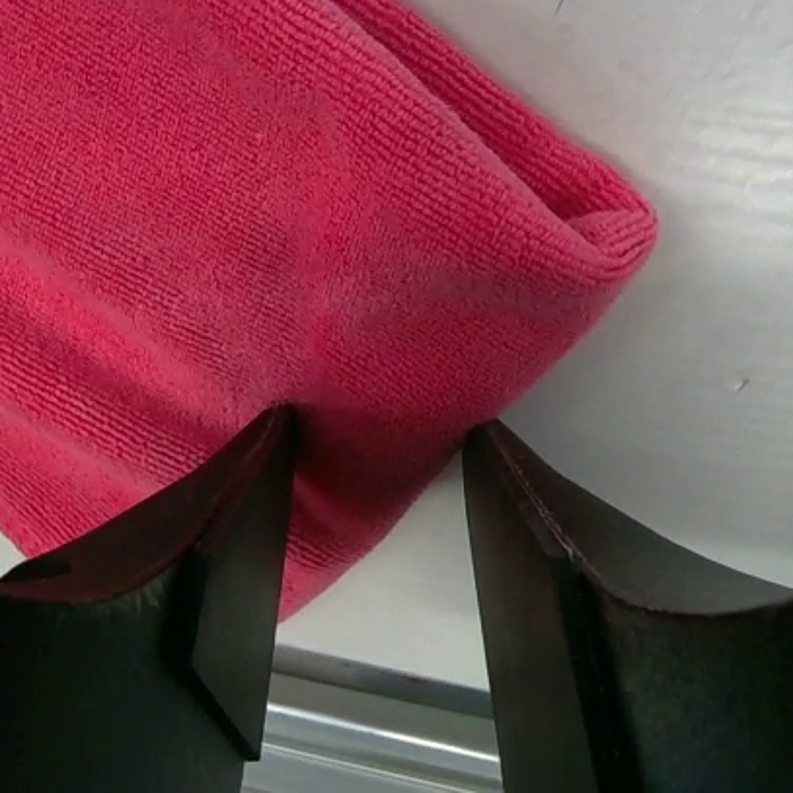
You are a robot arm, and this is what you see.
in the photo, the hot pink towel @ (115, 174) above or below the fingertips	above
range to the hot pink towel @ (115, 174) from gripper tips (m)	0.067
